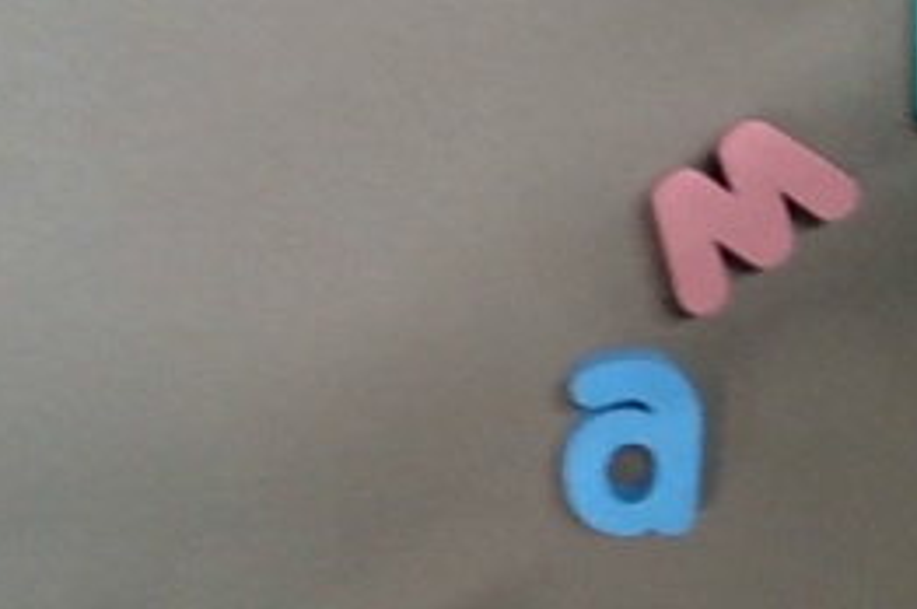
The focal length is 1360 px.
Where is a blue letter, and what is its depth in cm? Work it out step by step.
Location: (642, 404)
Opposite edges: (633, 351), (633, 533)
Size in pixels = 533 - 351 = 182 px
True size ~ 3.4 cm
Distance from the camera = focal length * true size / size in pixels = 1360 * 3.4 / 182 = 25.4 cm
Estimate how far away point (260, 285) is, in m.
0.241
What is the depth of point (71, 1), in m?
0.230
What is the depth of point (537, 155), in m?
0.238
